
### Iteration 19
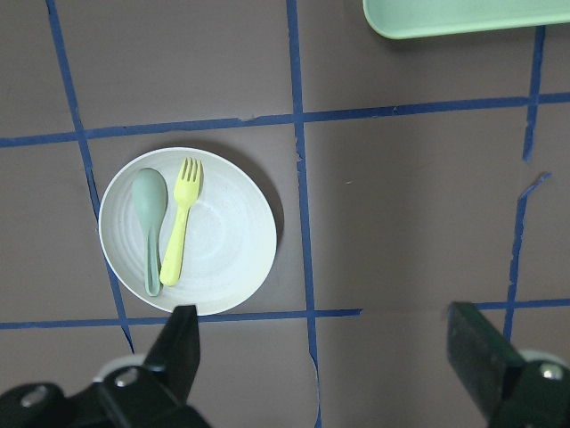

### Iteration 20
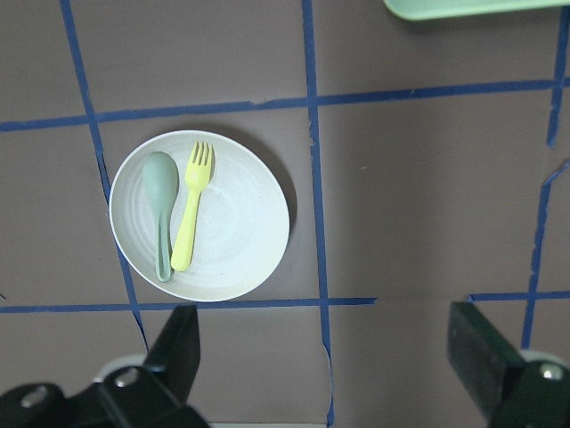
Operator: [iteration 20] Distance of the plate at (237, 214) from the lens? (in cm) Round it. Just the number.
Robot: 47
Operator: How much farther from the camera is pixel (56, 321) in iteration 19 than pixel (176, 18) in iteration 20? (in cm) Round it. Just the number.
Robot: 12
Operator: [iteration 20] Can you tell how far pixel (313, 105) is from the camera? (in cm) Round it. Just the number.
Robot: 43
